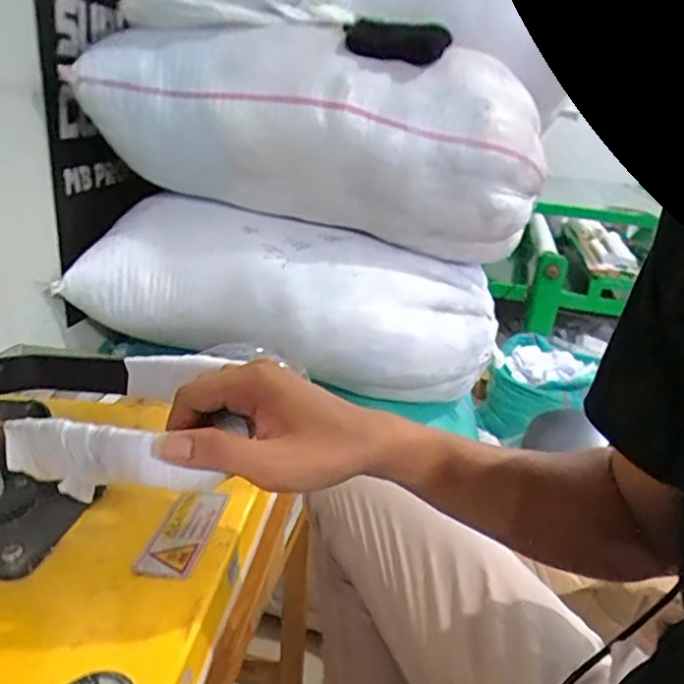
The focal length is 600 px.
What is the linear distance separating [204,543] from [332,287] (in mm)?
829

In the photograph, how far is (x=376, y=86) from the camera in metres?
1.119

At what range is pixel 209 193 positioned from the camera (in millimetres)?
1287

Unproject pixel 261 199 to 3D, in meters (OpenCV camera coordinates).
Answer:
(-0.157, -0.278, 1.175)

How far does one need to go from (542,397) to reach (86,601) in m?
2.195

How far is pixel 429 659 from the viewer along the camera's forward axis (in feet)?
1.640

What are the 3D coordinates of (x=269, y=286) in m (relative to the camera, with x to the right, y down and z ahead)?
(-0.147, -0.113, 1.223)

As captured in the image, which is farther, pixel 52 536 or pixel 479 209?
pixel 479 209

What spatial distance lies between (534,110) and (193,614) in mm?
1133

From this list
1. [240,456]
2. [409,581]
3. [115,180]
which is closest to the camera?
[240,456]

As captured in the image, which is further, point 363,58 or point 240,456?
point 363,58

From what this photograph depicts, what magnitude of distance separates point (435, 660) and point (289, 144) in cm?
92.7

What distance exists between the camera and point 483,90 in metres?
1.153

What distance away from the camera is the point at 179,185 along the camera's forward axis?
4.105 ft

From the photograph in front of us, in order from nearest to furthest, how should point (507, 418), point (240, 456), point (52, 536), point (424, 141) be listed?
point (240, 456) → point (52, 536) → point (424, 141) → point (507, 418)

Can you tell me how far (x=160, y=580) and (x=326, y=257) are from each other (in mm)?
894

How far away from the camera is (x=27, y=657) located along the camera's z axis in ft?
1.064

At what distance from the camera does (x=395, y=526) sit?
58.0 cm

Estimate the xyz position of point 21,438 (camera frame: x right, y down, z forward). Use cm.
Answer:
(-18.9, 5.7, 35.4)

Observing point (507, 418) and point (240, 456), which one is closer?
point (240, 456)

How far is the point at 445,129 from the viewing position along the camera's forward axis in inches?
44.10

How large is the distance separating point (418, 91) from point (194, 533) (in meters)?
0.947

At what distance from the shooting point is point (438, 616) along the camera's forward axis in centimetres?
51.5
